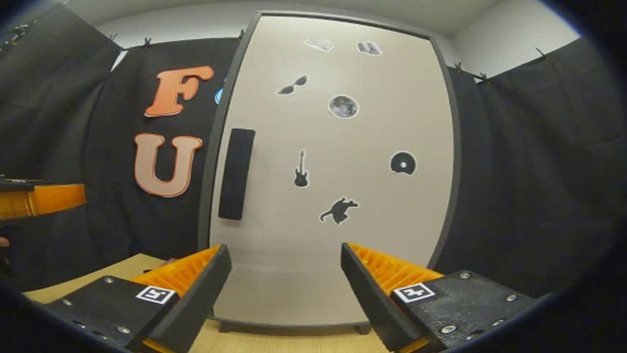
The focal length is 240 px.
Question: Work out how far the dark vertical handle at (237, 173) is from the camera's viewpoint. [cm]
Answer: 27.8

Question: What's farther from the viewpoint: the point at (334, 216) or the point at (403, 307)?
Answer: point at (334, 216)

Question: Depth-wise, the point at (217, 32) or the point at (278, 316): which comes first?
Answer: point at (278, 316)

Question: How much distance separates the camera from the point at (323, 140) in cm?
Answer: 30.7

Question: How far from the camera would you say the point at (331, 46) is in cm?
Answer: 31.7

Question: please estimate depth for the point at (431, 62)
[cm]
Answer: 32.4

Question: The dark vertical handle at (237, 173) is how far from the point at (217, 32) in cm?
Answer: 173.6

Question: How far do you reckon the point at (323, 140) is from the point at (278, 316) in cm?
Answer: 32.1

